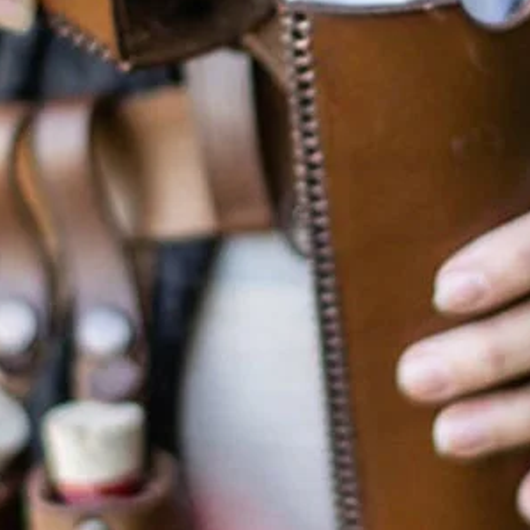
A straight line from the leather scroll case at <376, 265> to the leather belt loop at <89, 256> would be 130mm long.
The camera is separated from the leather belt loop at <89, 256> by 930mm.
As the crow flies, the surface at <211, 458> to the surface at <100, 298> is 56mm.
Going straight from the surface at <318, 36> to the surface at <23, 394> covers 192mm.
The range from the camera to the leather scroll case at <376, 265> is 830mm.
The camera sees the surface at <318, 36> at a depth of 800mm.
The surface at <23, 394> lies at roughly 939mm from the camera.
The surface at <211, 458> sits 935mm from the camera.
